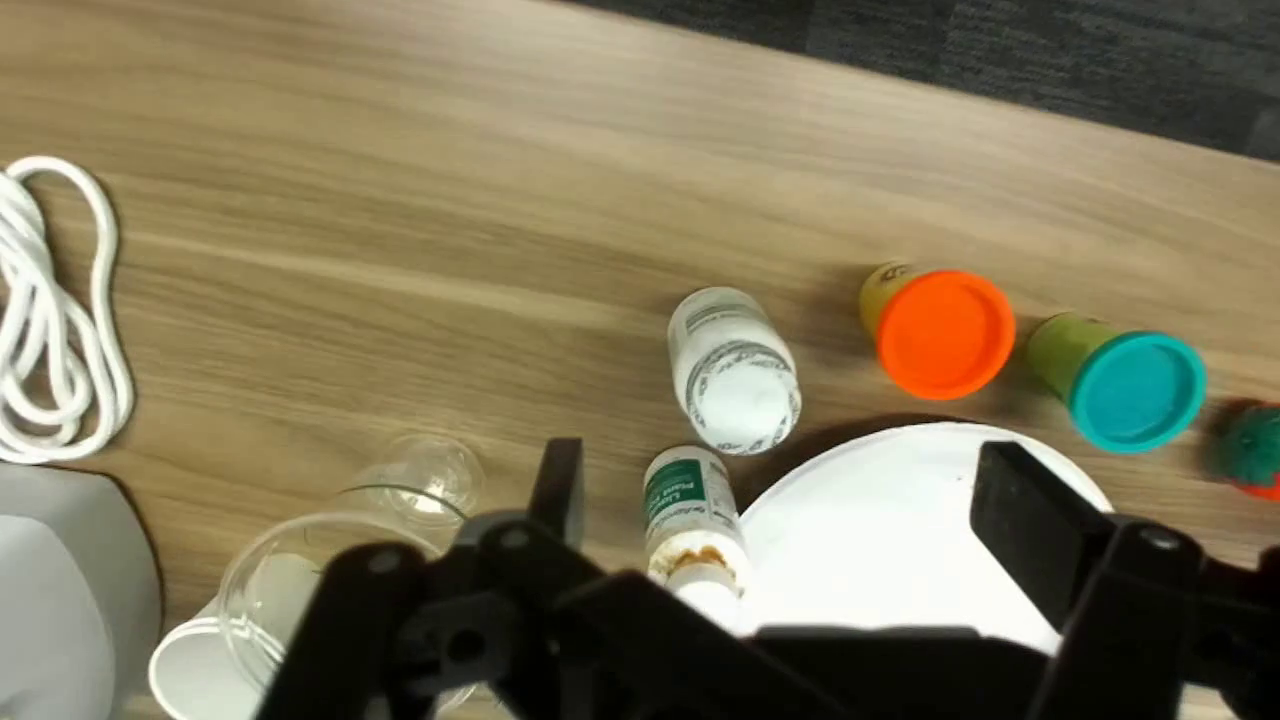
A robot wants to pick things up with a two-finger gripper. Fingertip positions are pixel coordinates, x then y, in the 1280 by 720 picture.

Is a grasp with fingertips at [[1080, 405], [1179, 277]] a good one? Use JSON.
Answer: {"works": false, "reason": "finger_hits_object"}

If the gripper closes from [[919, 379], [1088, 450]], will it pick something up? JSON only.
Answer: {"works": false, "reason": "slips"}

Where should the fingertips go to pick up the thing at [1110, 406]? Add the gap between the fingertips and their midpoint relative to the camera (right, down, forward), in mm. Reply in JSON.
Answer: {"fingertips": [[1044, 439], [1154, 300]], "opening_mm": 72, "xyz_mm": [195, 3, 315]}

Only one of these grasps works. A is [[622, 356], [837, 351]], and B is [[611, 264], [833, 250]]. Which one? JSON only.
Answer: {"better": "A", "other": "misses"}

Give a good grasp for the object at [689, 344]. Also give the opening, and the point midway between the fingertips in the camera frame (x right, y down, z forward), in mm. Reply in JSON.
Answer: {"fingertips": [[650, 398], [812, 342]], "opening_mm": 66, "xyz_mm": [34, 3, 283]}

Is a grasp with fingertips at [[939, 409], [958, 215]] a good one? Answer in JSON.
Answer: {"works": true}

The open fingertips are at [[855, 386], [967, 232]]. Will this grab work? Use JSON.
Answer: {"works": true}

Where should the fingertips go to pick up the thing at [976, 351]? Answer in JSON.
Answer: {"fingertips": [[862, 383], [978, 247]]}

